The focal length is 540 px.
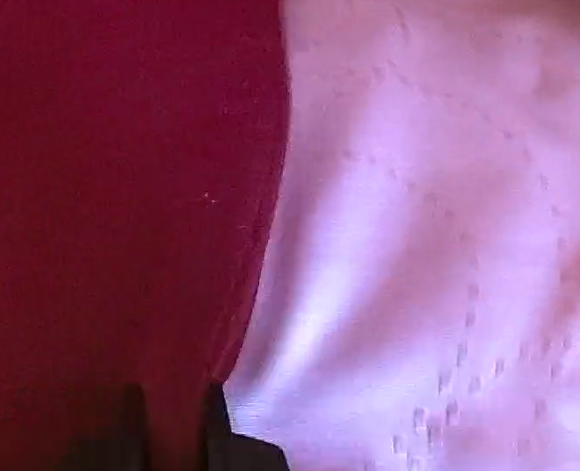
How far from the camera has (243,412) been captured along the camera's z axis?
0.146 m

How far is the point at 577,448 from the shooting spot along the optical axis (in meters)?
0.135

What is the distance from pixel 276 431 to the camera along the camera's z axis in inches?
5.66

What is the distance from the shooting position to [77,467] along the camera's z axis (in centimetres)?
8.4
